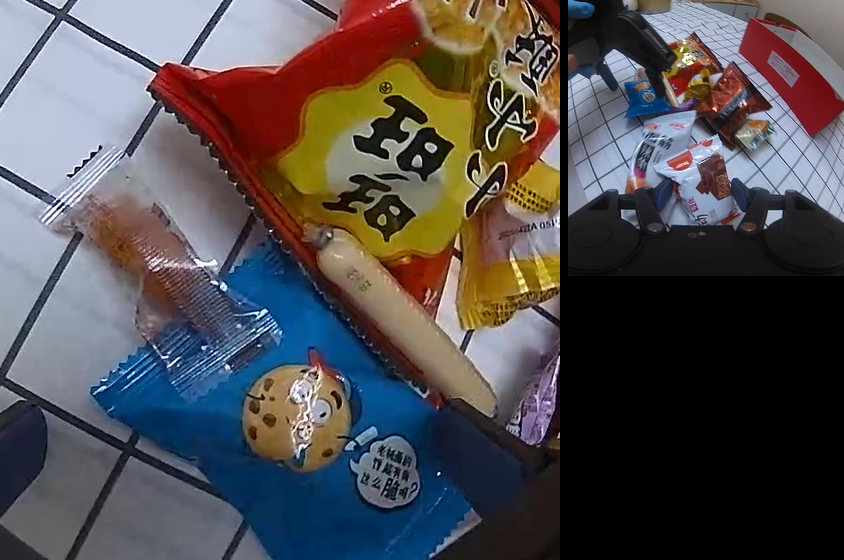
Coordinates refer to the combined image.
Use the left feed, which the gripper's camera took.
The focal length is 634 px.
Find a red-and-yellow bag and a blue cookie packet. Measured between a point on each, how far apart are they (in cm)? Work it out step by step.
Red-and-yellow bag: pixel (358, 167), depth: about 14.4 cm
Blue cookie packet: pixel (300, 455), depth: about 14.3 cm
Offset in the image plane: about 6.8 cm
Depth offset = 14.4 - 14.3 = 0.1 cm
Distance = sqrt(offset in the image plane^2 + depth offset^2) = sqrt(6.8^2 + 0.1^2) = 6.8 cm
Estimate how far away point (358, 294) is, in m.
0.153
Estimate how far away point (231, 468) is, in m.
0.150
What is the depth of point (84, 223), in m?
0.162
